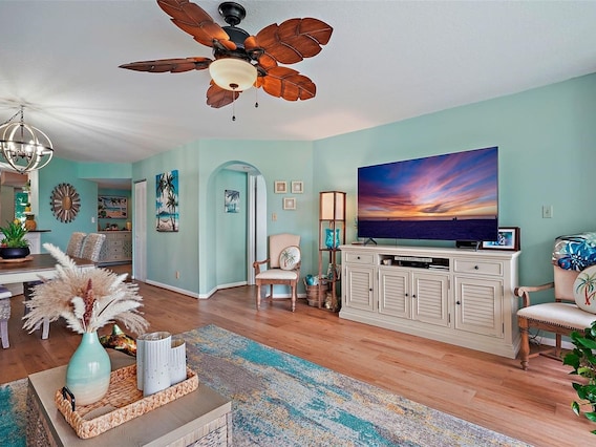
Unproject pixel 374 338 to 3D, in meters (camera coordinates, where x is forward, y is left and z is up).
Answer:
(3.12, -0.76, -1.14)

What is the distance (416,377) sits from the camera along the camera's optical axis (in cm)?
231

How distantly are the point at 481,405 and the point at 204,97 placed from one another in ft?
11.3

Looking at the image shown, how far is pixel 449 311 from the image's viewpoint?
9.77ft

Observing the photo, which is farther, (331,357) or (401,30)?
(331,357)

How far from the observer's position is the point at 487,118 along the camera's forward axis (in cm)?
316

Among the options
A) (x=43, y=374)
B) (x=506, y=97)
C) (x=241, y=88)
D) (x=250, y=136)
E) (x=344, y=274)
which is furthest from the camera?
(x=250, y=136)

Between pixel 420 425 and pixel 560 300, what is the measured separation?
1.83 metres

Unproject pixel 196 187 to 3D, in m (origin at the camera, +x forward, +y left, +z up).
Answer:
(4.91, 1.54, 0.55)

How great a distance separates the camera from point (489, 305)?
2.75 meters

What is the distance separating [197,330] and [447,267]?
2658 millimetres

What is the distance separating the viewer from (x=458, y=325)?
9.59ft

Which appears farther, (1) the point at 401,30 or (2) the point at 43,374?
(1) the point at 401,30

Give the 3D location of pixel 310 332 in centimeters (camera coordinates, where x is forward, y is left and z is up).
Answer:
(331, -13, -114)

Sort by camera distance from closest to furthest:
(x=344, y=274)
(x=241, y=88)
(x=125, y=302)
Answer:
1. (x=125, y=302)
2. (x=241, y=88)
3. (x=344, y=274)

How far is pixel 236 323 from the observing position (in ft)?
11.8

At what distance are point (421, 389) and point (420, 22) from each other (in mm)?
2413

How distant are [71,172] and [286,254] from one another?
17.1 feet

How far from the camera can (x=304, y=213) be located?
478 cm

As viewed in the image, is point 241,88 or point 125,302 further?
point 241,88

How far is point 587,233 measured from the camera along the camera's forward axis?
2506mm

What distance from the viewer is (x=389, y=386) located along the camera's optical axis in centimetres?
218

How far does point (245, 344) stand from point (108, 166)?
18.6 feet
